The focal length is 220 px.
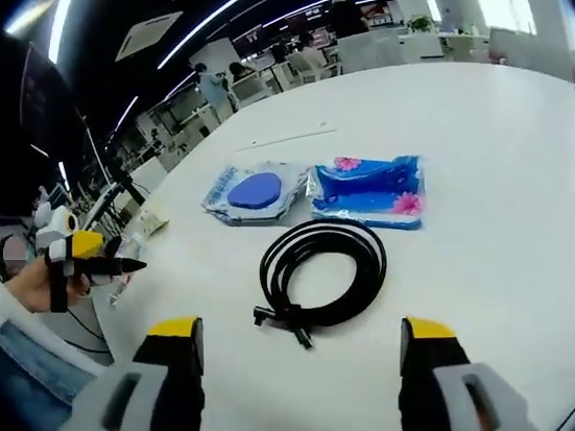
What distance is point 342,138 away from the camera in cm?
37.0

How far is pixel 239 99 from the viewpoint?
2.570 metres

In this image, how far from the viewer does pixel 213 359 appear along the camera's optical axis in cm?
17.8

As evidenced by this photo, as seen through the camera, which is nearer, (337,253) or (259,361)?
(259,361)

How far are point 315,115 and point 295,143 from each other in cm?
14.5

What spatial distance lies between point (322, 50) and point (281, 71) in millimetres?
1252

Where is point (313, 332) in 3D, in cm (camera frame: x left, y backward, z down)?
(-2.1, -16.3, 9.7)

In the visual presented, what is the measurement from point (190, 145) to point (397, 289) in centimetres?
508.7

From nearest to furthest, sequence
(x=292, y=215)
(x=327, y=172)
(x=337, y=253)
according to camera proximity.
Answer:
(x=337, y=253) < (x=327, y=172) < (x=292, y=215)

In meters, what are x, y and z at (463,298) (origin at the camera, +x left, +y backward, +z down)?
(-0.137, -0.120, 0.064)

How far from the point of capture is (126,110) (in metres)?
3.788

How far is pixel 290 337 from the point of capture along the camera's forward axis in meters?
0.168

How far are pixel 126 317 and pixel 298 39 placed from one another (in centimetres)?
311.3

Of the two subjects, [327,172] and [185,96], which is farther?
[185,96]

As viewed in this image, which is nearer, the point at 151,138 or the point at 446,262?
the point at 446,262

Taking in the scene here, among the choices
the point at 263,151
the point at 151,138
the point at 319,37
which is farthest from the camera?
the point at 151,138

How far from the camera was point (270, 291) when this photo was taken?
19.6cm

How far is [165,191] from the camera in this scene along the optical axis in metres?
0.673

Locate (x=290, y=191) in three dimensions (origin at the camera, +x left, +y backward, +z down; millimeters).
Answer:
(-4, -293, -32)

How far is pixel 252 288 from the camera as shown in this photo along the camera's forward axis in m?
0.226

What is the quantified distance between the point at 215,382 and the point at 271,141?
48.5 centimetres

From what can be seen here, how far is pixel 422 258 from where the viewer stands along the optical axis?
0.164 m

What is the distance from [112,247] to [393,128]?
842 millimetres
